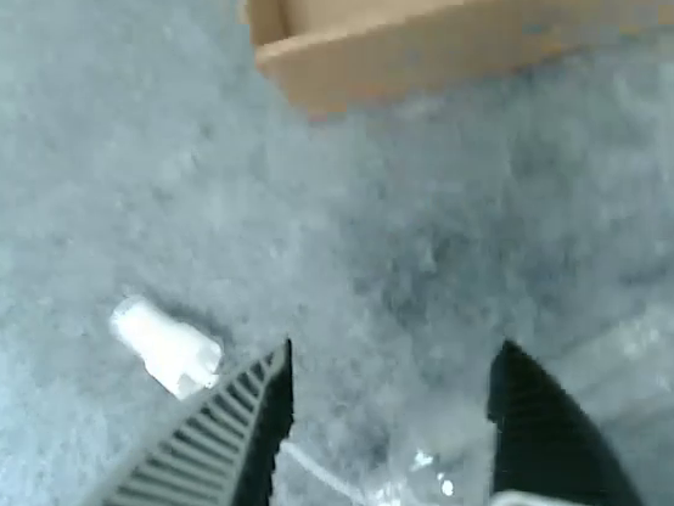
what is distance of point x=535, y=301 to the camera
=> Roughly 7.2 in.
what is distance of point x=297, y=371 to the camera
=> Roughly 7.7 in.
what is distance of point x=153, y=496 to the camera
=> Roughly 3.2 in.
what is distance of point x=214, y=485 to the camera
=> Roughly 3.3 in.
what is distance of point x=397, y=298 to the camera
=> Roughly 7.5 in.
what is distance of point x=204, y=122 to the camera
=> Roughly 8.3 in.
